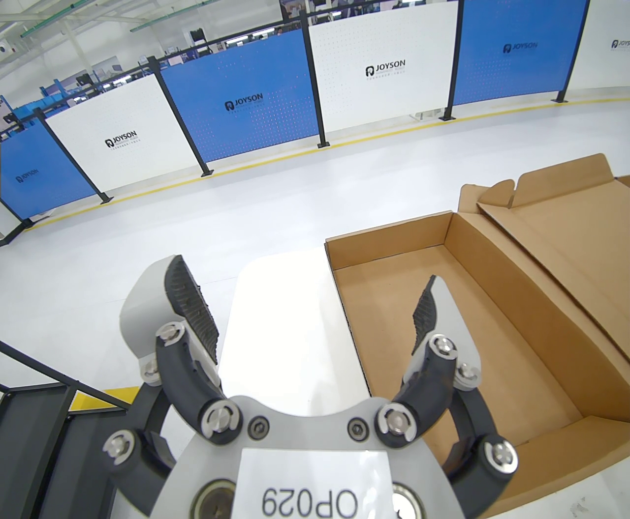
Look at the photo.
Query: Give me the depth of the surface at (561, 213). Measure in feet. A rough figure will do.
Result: 1
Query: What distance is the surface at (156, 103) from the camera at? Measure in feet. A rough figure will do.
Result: 8
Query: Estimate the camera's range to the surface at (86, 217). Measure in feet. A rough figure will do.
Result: 9
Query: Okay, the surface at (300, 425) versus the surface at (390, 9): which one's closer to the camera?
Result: surface at (300, 425)
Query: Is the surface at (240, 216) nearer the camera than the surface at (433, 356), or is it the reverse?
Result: surface at (433, 356)
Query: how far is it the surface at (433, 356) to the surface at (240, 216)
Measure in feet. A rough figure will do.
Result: 7
